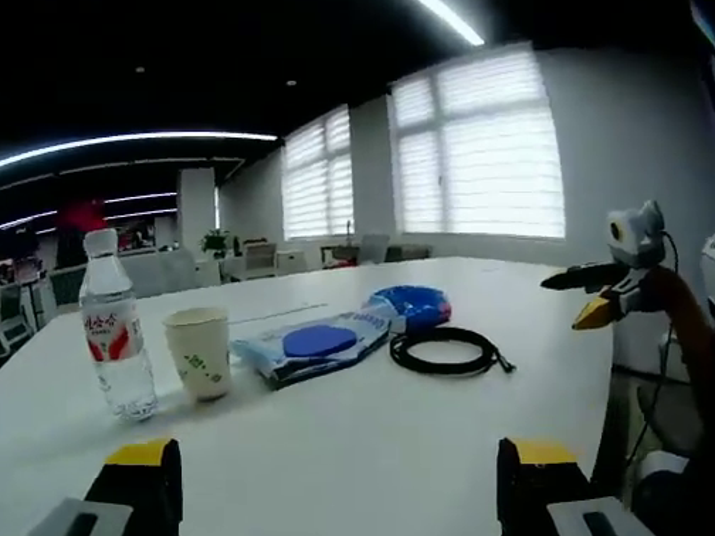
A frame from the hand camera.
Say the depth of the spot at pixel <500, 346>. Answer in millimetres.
383 millimetres
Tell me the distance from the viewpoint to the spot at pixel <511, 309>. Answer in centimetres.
58.2 centimetres
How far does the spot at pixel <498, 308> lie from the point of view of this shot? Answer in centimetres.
59.6 centimetres
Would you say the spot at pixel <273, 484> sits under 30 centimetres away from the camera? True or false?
True
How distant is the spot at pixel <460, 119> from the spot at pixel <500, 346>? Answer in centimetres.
262.1 centimetres
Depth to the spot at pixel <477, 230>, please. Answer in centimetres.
242.8 centimetres
